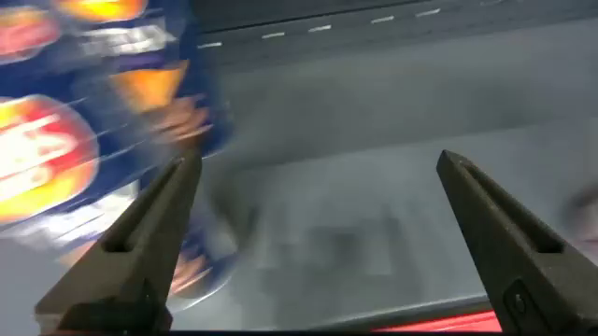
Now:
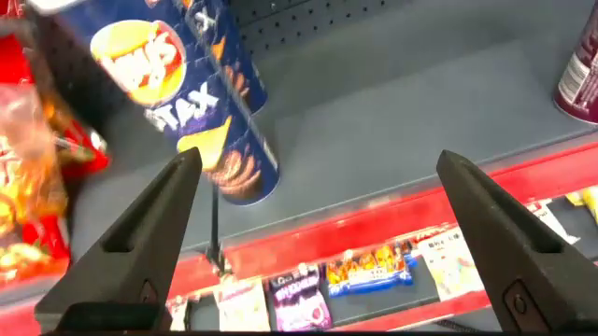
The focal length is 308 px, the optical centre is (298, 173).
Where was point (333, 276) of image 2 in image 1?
hidden
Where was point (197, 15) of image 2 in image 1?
[145, 28]
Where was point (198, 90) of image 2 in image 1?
[119, 191]
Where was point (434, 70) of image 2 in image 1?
[435, 145]
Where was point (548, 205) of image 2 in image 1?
hidden
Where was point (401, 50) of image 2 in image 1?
[399, 108]
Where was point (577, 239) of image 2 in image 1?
hidden
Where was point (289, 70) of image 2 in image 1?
[263, 101]
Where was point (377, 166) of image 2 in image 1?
[361, 273]
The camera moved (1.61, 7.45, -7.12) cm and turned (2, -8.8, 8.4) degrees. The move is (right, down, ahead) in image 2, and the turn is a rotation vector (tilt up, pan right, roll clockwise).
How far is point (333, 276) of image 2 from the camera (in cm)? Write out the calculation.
Same point in image 1: hidden, so can't triangulate
Depth ≈ 60.8 cm
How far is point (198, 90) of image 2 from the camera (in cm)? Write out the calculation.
Same point in image 1: (119, 191)
Lens distortion: small
Without the rotation = (119, 191) rotated by (-2, 8.8, -8.4) degrees = (182, 221)
Shift in y = 221 - 90 = 131 px
Pixels from centre = 221 - 173 = 48 px
Depth = (focal length * move down - pixels from centre * move ahead) / shift = (308 * 7.45 - 48 * (-7.12)) / 131 = (2294.6 - (-341.76)) / 131 = 2636.36 / 131 = 20.1 cm
